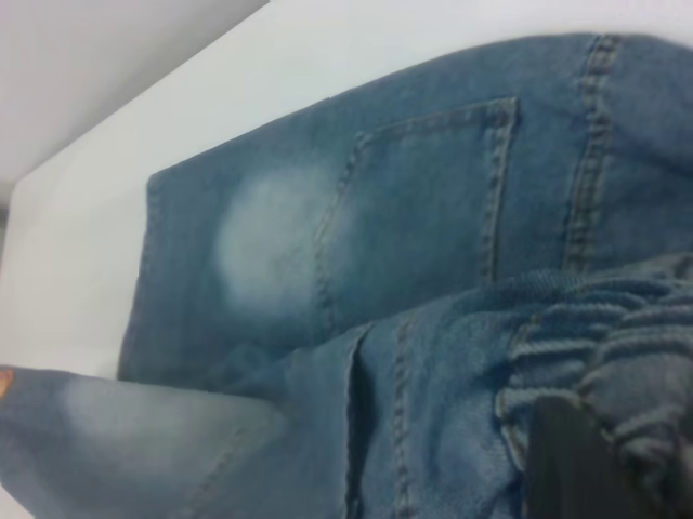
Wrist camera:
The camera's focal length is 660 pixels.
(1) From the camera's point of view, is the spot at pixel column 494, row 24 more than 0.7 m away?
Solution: No.
